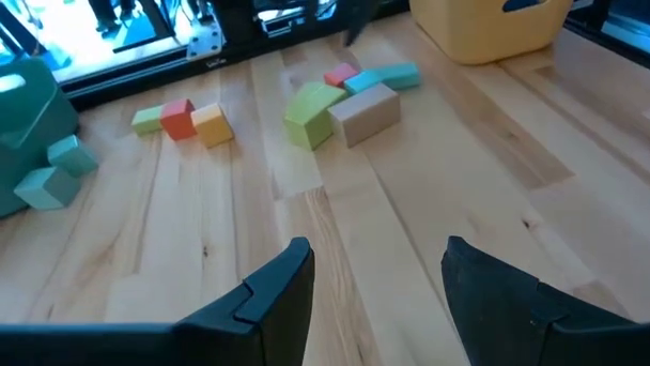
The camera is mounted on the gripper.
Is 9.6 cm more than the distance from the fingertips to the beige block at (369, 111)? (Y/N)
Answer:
N.
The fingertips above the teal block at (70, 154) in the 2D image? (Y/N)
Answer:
N.
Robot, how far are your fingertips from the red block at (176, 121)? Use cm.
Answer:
33.3 cm.
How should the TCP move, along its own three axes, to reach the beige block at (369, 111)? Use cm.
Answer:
1.1 cm right; 2.0 cm up; 21.7 cm forward.
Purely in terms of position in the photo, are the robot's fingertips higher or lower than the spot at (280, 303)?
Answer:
Higher.
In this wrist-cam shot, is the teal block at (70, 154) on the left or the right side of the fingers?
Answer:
Left.
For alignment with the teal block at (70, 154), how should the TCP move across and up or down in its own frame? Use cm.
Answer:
29.5 cm left; 2.5 cm down.
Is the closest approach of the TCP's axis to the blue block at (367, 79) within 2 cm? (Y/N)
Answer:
N.
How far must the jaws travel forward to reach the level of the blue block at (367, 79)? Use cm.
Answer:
26.0 cm.
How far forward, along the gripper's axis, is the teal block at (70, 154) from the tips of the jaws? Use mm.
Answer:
249 mm.
